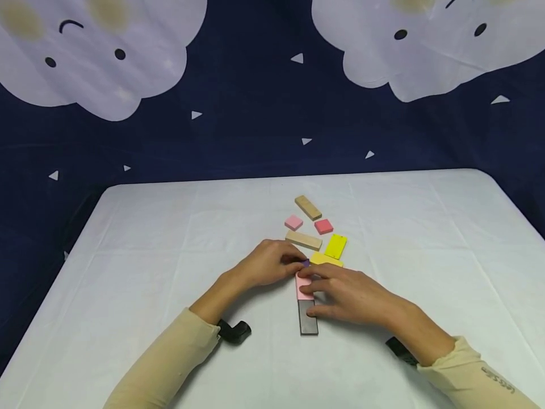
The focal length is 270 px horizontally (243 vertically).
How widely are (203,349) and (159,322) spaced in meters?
0.137

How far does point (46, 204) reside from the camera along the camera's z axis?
59.0cm

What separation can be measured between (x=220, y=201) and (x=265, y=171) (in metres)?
0.153

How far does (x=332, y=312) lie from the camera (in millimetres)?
435

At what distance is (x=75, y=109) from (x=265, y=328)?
24.92 inches

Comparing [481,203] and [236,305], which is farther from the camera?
[481,203]

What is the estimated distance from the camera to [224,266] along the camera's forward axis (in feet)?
1.795

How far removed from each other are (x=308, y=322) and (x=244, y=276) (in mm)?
139

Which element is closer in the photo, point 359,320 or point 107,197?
point 359,320

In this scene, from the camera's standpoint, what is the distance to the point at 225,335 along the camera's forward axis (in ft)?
1.402

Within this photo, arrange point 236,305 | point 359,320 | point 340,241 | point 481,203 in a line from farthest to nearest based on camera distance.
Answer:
1. point 481,203
2. point 340,241
3. point 236,305
4. point 359,320

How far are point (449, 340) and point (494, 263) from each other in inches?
10.73

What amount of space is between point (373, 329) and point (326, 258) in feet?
0.495

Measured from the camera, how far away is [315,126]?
0.606 m

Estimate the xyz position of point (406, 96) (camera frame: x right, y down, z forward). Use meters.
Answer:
(0.259, -0.232, 0.540)

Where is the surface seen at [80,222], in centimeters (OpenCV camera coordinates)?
(-48.0, 5.1, 63.2)

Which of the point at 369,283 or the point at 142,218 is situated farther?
the point at 142,218

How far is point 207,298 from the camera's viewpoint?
0.424 meters

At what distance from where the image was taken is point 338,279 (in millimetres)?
427

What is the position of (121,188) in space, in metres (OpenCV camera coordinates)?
(-0.420, -0.050, 0.714)

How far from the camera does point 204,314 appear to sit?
0.398 metres

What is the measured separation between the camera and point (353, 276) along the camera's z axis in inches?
17.54

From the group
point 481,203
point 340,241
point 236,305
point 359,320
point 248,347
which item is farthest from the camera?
point 481,203
